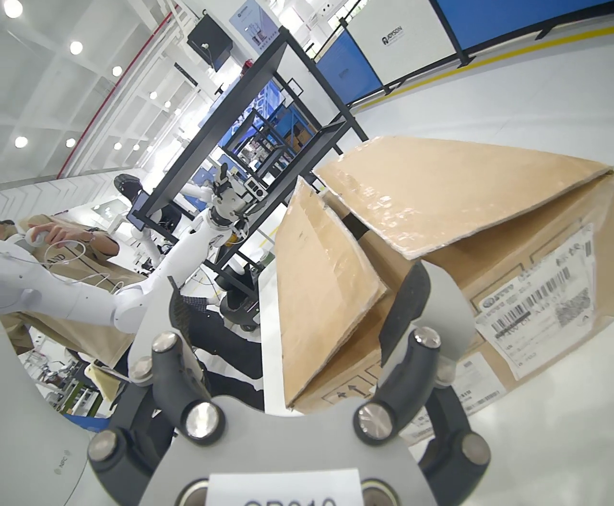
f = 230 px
**Point (66, 49) is less than 600 cm from camera, true? Return JSON.**
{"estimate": true}

**Estimate the distance between the camera and point (507, 361). [cm] Round it. Return JSON.**
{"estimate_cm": 16}

**What's the extra depth of point (161, 152) beyond point (305, 400) (cm)? Round it. Return JSON.**
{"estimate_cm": 482}

